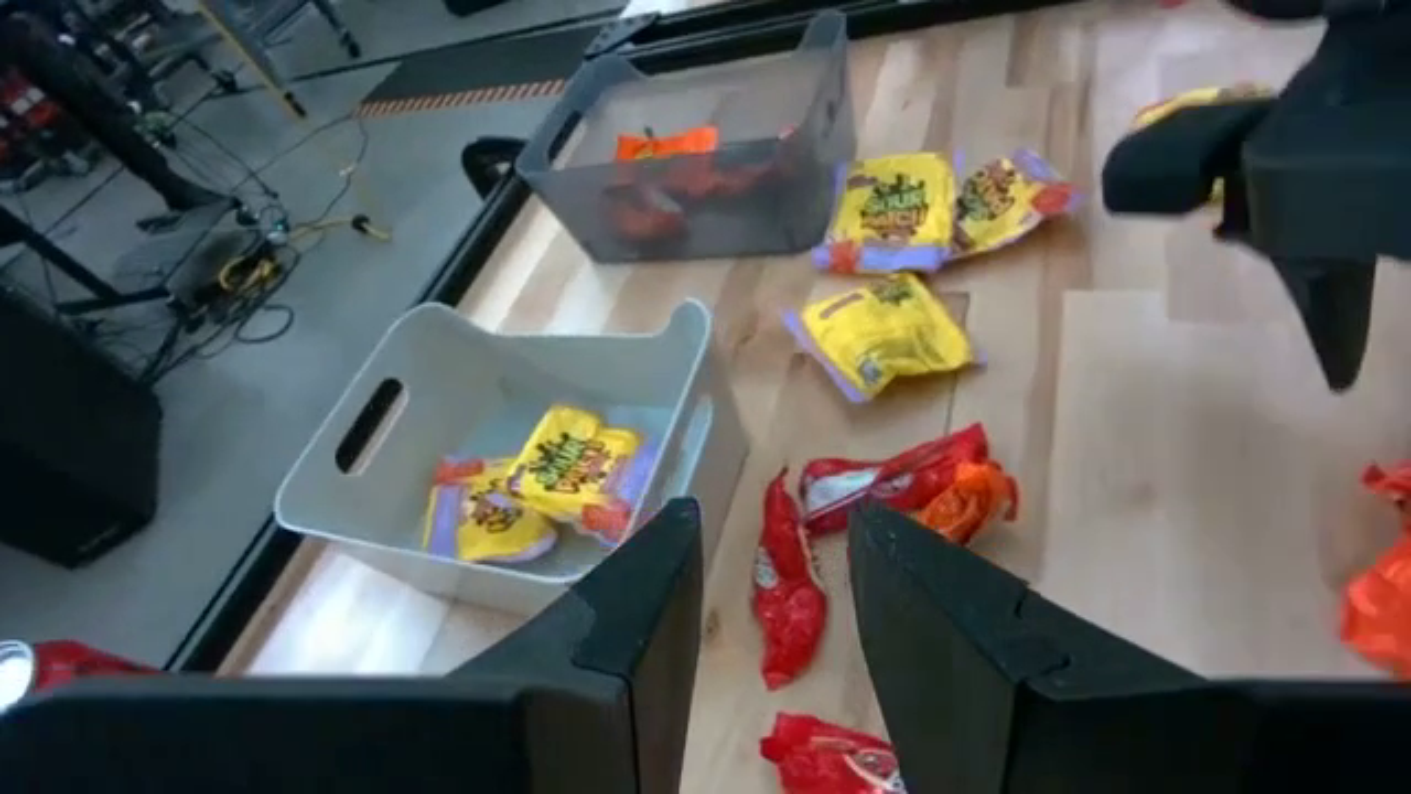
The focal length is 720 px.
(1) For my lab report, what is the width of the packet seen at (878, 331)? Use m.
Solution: It's about 0.071 meters across.
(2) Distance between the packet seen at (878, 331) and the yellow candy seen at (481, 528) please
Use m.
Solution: ~0.224 meters
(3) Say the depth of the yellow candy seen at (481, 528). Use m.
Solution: 0.368 meters or so.
